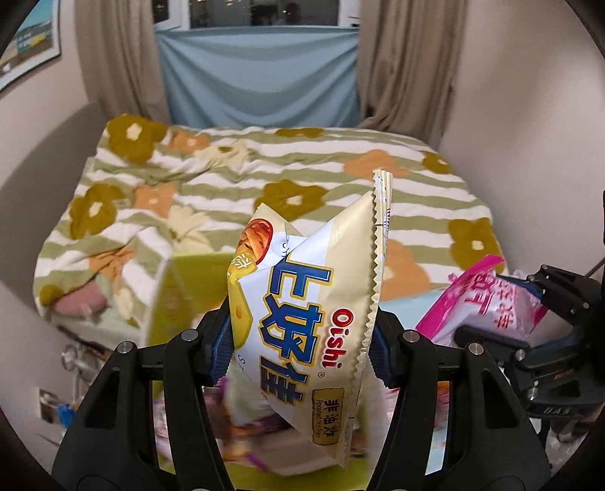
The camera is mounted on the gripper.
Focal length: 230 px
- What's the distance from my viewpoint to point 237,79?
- about 1060 mm
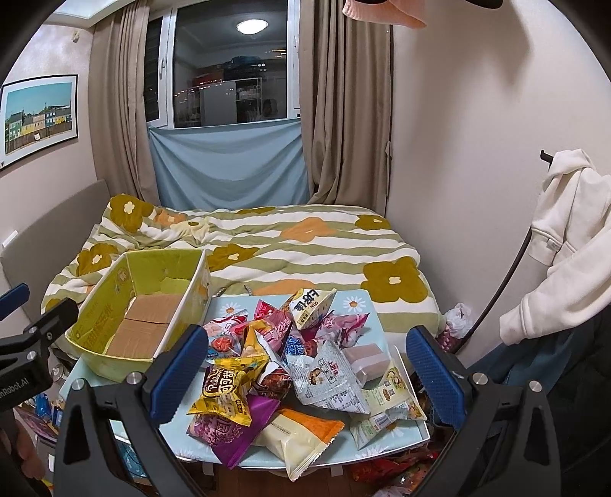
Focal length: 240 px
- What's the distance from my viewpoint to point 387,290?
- about 817 mm
